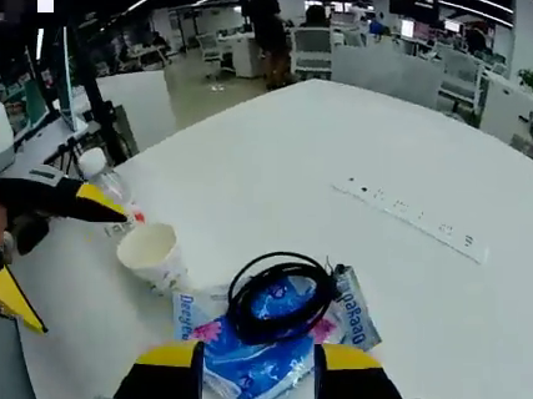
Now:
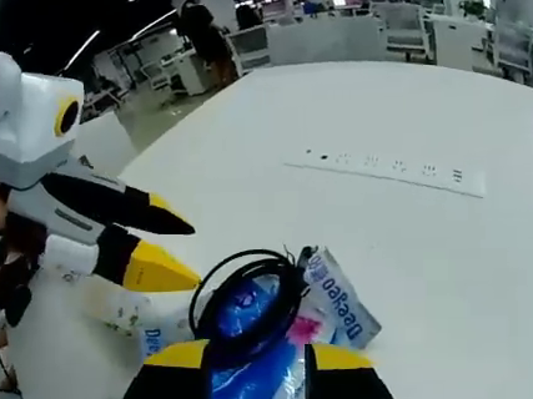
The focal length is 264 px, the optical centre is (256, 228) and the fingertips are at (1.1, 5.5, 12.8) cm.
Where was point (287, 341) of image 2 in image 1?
[308, 334]
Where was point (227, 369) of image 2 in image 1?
[257, 345]
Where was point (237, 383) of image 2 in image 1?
[260, 358]
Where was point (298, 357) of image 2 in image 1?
[312, 348]
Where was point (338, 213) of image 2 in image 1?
[365, 242]
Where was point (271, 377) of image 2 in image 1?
[286, 360]
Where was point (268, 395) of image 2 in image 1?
[281, 374]
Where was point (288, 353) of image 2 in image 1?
[305, 344]
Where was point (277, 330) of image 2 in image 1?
[303, 323]
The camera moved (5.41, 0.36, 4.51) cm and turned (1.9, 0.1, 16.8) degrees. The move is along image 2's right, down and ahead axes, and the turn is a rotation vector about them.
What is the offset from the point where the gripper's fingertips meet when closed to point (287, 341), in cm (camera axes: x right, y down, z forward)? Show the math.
Match in image 1: (308, 334)
Lens distortion: too large to triangulate
Depth ≈ 19.7 cm
Right of the camera ≈ 2.5 cm
Down from the camera ≈ 9.0 cm
From the fingertips = (right, down, depth) − fingertips = (2.5, 9.0, 19.7) − (1.1, 5.5, 12.8) = (1.4, 3.5, 6.9) cm
If I closed now, would that point be between the fingertips? no
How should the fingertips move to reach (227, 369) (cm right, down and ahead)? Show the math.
Match in image 1: (257, 345)
Lens distortion: too large to triangulate
Depth ≈ 17.8 cm
Right of the camera ≈ -2.2 cm
Down from the camera ≈ 10.7 cm
From the fingertips = (right, down, depth) − fingertips = (-2.2, 10.7, 17.8) − (1.1, 5.5, 12.8) = (-3.3, 5.2, 5.0) cm
If I closed now, would that point be between the fingertips? no
